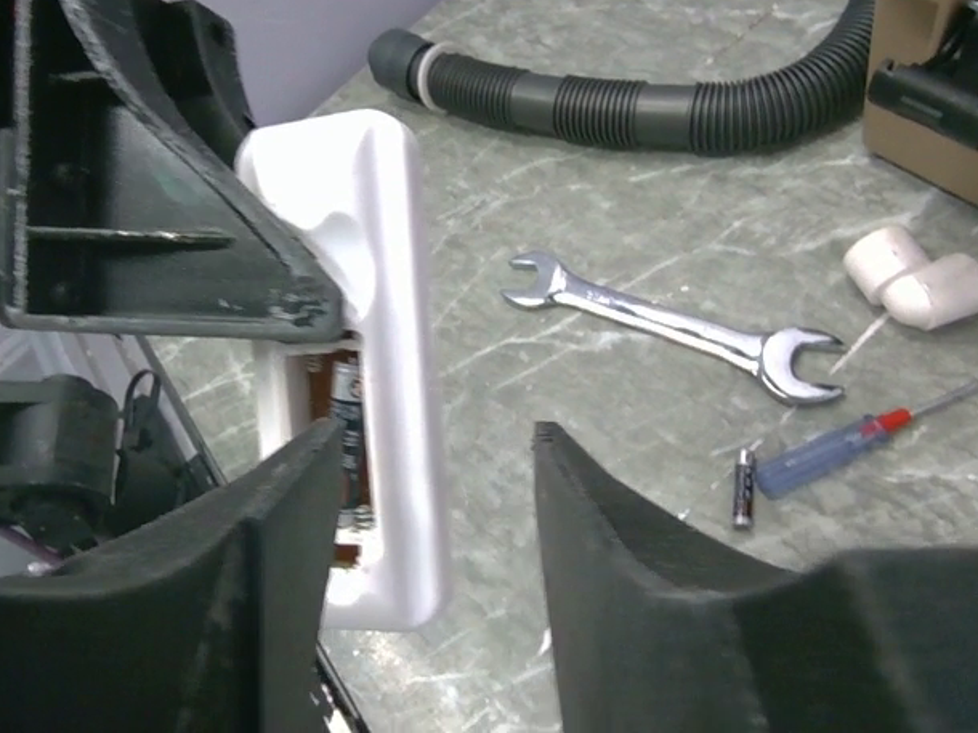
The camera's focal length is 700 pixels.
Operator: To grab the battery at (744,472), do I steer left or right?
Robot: right
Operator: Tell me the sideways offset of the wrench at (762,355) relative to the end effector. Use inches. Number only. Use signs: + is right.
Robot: 7.1
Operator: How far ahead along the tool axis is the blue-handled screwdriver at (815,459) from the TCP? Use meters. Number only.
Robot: 0.109
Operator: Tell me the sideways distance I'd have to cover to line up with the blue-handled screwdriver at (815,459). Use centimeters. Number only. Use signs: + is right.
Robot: 19.3
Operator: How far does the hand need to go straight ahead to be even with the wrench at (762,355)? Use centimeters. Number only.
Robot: 17.6
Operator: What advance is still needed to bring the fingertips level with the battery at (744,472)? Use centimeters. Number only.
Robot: 11.1
